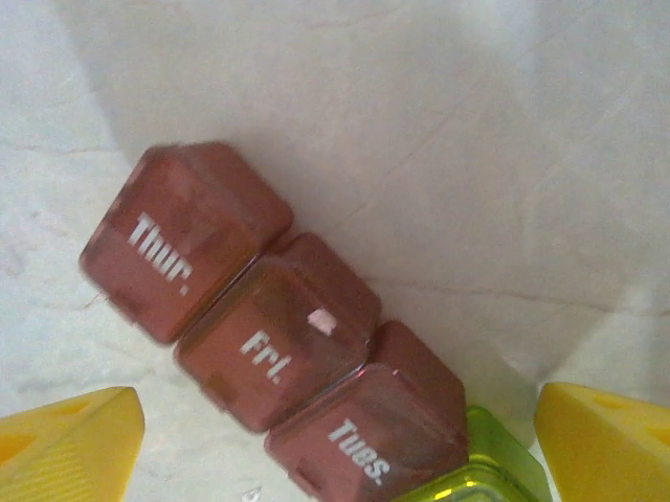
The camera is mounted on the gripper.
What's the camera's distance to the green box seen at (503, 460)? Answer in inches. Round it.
3 inches
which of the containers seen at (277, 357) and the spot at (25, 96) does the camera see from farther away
the spot at (25, 96)
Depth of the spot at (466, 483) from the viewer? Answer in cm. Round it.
8 centimeters
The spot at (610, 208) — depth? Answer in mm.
77 millimeters
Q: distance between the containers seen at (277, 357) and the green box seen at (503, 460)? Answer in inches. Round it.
2 inches
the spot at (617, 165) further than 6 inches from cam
no
